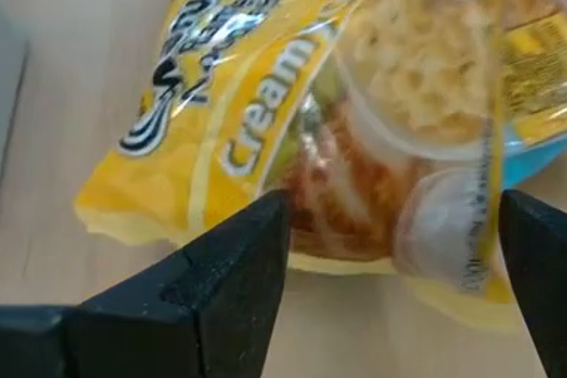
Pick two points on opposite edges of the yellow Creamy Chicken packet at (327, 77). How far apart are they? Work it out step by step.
Real size ≈ 9.1 cm
Opposite edges: (150, 80), (500, 76)
Size in pixels = √((500 - 150)² + (80 - 76)²) = 350 px
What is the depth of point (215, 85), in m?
0.117
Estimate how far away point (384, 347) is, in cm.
14.0
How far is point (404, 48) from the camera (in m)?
0.110
